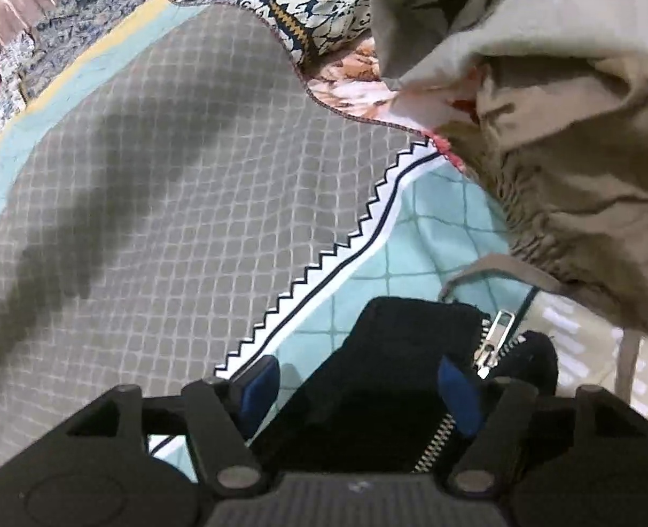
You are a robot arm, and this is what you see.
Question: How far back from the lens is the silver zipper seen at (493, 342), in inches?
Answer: 5.8 inches or so.

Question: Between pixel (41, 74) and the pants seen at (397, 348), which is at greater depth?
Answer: I'd go with pixel (41, 74).

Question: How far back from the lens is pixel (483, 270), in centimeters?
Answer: I'd estimate 16.1 centimeters.

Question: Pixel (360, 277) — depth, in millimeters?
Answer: 185 millimeters or so.

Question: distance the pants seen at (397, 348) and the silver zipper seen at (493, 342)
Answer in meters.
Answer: 0.040 meters

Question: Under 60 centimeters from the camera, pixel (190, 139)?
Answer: yes

